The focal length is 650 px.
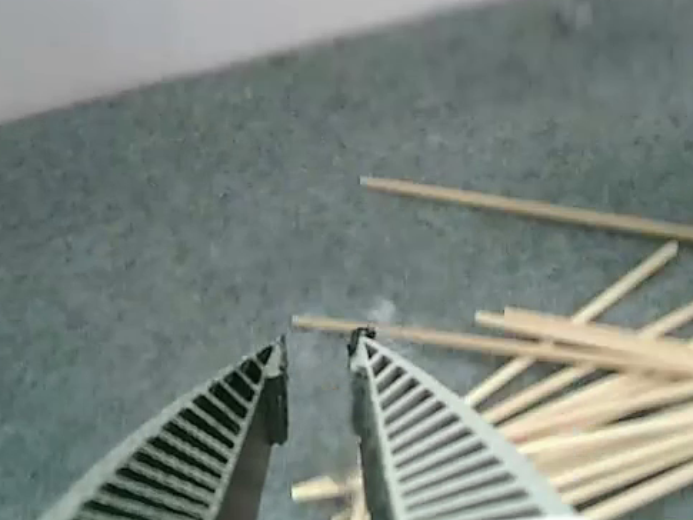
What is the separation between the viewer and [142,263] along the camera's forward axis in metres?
0.350

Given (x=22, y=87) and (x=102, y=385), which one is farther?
(x=22, y=87)

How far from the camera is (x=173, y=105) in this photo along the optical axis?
0.404m

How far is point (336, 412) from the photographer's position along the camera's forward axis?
30.3cm

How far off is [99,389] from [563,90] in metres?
0.305

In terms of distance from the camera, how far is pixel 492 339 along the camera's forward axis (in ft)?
1.021

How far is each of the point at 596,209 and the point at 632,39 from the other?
0.428ft

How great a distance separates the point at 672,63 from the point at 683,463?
0.232 meters

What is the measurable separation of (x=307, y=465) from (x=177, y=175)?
0.602 ft

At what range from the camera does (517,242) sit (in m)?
0.338

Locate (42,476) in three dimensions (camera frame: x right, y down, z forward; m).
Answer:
(-0.143, 0.102, 0.302)

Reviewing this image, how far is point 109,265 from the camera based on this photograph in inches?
13.87

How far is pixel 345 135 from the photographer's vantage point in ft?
1.246

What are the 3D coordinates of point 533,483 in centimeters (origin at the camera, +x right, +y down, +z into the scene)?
(2.4, 2.9, 8.8)

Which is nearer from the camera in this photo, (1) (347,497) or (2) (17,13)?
(1) (347,497)

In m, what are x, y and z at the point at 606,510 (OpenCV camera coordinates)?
(0.106, 0.102, 0.275)

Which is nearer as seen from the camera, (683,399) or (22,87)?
(683,399)

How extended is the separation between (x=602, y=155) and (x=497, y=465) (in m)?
0.304

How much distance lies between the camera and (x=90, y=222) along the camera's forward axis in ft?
1.205

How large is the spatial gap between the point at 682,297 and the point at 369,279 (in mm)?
148

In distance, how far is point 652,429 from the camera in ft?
0.949
